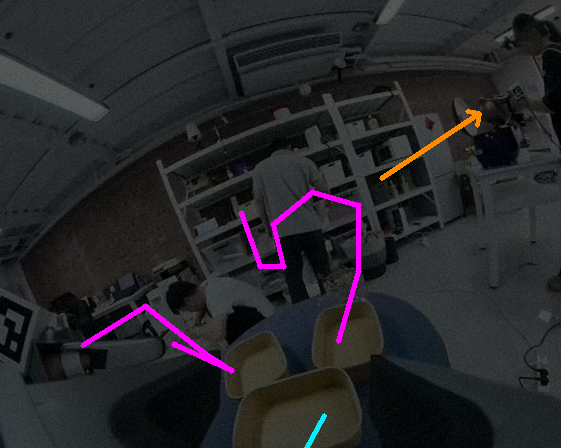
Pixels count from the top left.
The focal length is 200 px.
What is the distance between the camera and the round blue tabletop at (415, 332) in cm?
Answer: 28
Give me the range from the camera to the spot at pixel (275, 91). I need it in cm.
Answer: 255
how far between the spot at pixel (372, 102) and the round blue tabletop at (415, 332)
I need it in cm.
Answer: 275
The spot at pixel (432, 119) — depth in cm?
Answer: 216
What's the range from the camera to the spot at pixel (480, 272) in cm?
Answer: 110
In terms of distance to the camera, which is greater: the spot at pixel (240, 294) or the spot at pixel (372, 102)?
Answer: spot at pixel (372, 102)
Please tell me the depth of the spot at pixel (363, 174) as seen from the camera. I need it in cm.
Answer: 211
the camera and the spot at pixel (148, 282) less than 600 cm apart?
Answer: Yes
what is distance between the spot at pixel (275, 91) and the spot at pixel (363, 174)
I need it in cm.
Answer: 162
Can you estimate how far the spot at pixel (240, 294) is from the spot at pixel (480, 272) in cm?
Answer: 185
